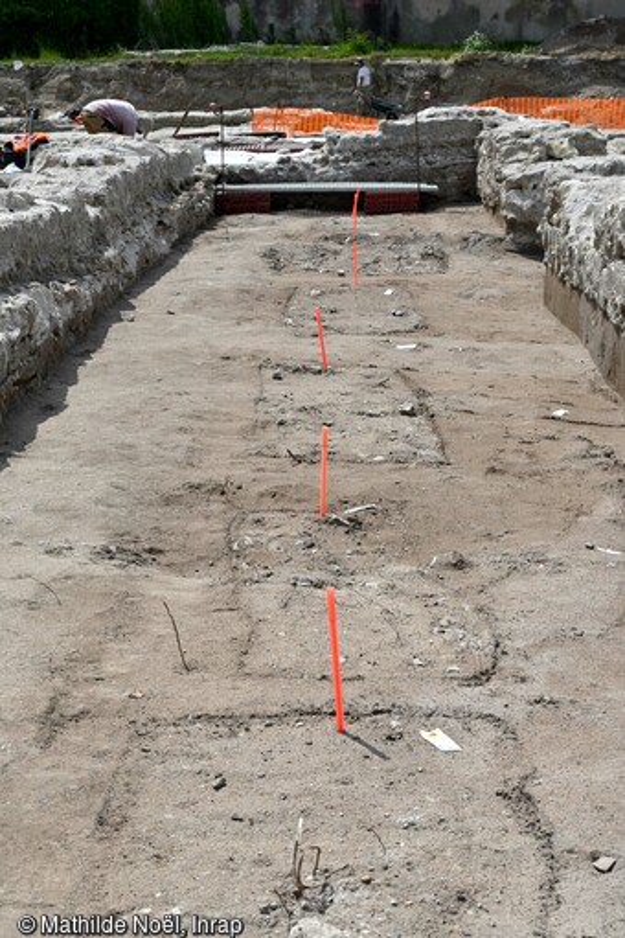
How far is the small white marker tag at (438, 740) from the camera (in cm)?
402.3
